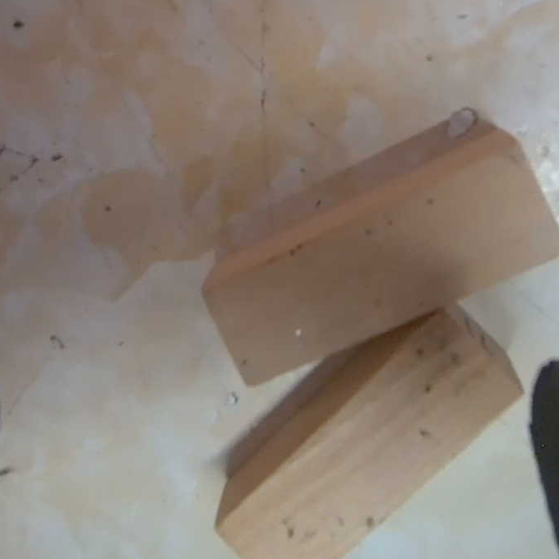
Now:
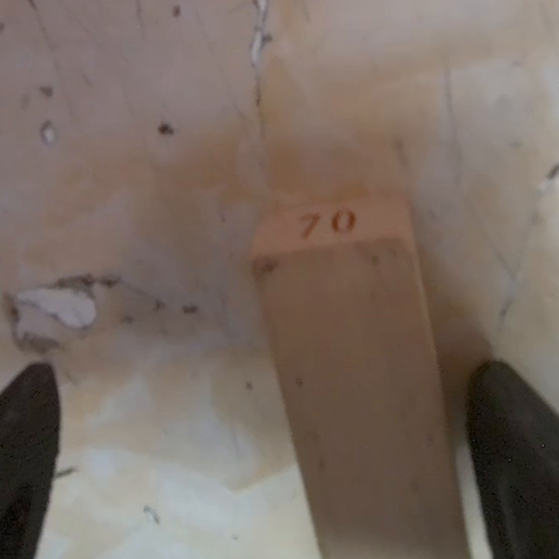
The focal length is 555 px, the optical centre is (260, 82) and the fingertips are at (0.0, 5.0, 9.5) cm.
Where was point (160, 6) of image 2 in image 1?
out of view
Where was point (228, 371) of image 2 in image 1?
[91, 200]
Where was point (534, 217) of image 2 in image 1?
[264, 26]
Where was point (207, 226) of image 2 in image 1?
[57, 89]
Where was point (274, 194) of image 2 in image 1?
[97, 53]
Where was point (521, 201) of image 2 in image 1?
[253, 17]
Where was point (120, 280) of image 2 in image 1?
[4, 148]
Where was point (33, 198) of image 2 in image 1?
out of view
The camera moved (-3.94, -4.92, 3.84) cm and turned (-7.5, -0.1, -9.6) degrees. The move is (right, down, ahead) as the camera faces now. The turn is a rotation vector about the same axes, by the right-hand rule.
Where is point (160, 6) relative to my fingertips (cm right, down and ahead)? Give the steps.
Same point in image 1: out of view, so can't triangulate
Depth by eye ≈ 9.3 cm
Right of the camera = (x - centre x) × depth / focal length = (160 - 260) × 9.3 / 555 = -1.7 cm
Down from the camera = (y - centre y) × depth / focal length = (6 - 82) × 9.3 / 555 = -1.3 cm
Offset = (right, down, depth) - fingertips = (-1.7, -1.3, 9.3) - (0.0, 5.0, 9.5) = (-1.7, -6.3, -0.2) cm
Between the fingers? no
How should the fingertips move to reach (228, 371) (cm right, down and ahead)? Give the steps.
Same point in image 1: (91, 200)
Lens distortion: small
With the camera's turn undone = (91, 200) rotated by (7.5, 0.1, 9.6) degrees = (84, 97)
Parallax in y = 97 - 371 = -274 px
Pixels from centre = 97 - 82 = 15 px
Depth = (focal length × move down - pixels from centre × move ahead) / parallax = (555 × (-4.92) - 15 × 3.84) / (-274) = (-2730.6 - 57.6) / (-274) = -2788.2 / (-274) = 10.2 cm
Right of the camera ≈ -0.6 cm
Down from the camera ≈ 5.0 cm
Offset = (right, down, depth) - fingertips = (-0.6, 5.0, 10.2) - (0.0, 5.0, 9.5) = (-0.6, 0.0, 0.7) cm
Between the fingers? maybe
